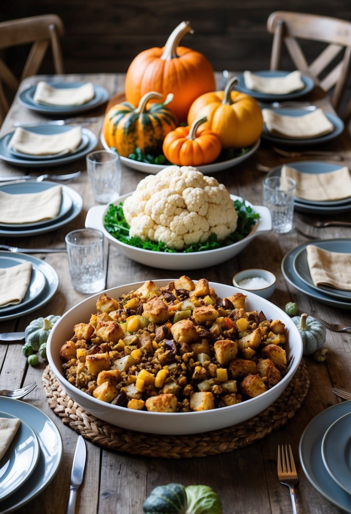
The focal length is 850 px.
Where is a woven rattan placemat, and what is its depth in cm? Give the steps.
Pixel: (178, 442)
Edges: (67, 424), (295, 411)
Apparent size = √((295 - 67)² + (424 - 411)²) = 228 px
Physical size ≈ 36.3 cm
Depth = focal length · physical size / apparent size = 850 · 36.3 / 228 = 135.3 cm
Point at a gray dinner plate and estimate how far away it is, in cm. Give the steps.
Pixel: (62, 110)
Edges: (19, 102), (109, 97)
Apparent size = √((109 - 19)² + (102 - 97)²) = 90 px
Physical size ≈ 24.8 cm
Depth = focal length · physical size / apparent size = 850 · 24.8 / 90 = 234.2 cm
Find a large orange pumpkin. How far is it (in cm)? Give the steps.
Pixel: (170, 74)
Edges: (126, 80), (211, 66)
Apparent size = √((211 - 126)² + (80 - 66)²) = 86 px
Physical size ≈ 21.8 cm
Depth = focal length · physical size / apparent size = 850 · 21.8 / 86 = 215.5 cm
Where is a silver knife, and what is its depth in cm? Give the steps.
Pixel: (57, 121)
Edges: (13, 125), (97, 119)
Apparent size = √((97 - 13)² + (125 - 119)²) = 84 px
Physical size ≈ 22.3 cm
Depth = focal length · physical size / apparent size = 850 · 22.3 / 84 = 225.7 cm
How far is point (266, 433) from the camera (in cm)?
135.6
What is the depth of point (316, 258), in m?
1.66
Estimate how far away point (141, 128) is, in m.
2.00
